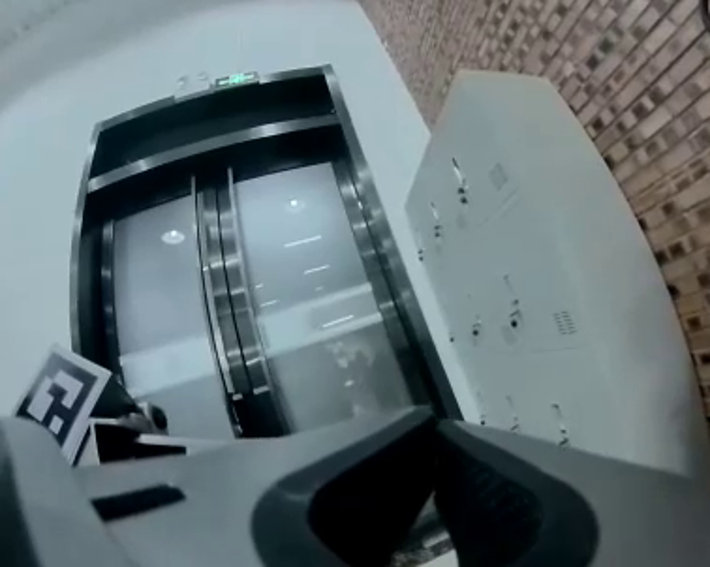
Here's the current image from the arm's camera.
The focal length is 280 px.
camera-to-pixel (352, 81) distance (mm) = 2048
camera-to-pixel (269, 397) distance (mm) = 1503
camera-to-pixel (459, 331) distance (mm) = 1287
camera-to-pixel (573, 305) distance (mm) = 545
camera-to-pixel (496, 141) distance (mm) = 663
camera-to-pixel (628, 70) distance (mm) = 456
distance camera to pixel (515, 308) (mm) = 791
